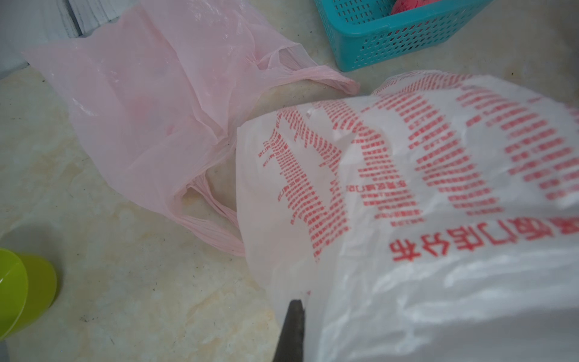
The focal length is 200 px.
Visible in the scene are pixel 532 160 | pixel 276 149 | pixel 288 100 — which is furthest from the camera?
pixel 288 100

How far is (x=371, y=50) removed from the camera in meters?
0.28

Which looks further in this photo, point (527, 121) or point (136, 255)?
point (136, 255)

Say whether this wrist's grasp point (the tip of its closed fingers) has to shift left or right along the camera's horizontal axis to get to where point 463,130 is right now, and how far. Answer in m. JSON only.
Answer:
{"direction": "right", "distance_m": 0.078}

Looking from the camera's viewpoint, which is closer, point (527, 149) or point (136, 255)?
point (527, 149)

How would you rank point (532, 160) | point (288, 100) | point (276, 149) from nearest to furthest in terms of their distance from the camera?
point (532, 160), point (276, 149), point (288, 100)

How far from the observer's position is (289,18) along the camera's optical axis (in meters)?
0.35

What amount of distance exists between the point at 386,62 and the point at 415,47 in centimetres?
4.2

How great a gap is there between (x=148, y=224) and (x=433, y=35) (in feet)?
1.63

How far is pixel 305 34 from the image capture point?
13.63 inches

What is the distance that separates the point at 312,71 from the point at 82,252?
424mm

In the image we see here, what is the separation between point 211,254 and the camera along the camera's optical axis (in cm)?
29.0

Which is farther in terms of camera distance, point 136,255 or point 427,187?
point 136,255

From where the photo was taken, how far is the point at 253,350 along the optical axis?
26.7 cm

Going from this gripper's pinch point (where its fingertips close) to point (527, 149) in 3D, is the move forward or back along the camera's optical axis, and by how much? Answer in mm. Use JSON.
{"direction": "back", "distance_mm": 18}

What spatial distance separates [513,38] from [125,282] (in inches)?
27.74

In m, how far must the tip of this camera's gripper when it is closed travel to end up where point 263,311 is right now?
0.21

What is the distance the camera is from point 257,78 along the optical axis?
1.009 ft

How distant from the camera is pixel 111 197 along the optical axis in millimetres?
310

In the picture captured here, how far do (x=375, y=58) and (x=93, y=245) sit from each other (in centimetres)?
49.7

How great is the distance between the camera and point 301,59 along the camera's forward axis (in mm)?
315

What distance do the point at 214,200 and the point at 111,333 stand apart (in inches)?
8.46

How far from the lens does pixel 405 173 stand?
0.317 feet

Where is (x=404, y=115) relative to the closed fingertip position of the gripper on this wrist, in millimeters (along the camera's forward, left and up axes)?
(16, -60, 89)

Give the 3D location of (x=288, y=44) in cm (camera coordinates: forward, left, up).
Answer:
(31.2, 1.0, 20.9)

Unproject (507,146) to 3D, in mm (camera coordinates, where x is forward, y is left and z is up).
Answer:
(82, -85, 16)

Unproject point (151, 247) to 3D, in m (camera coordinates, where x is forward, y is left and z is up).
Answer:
(0.294, 0.210, -0.079)
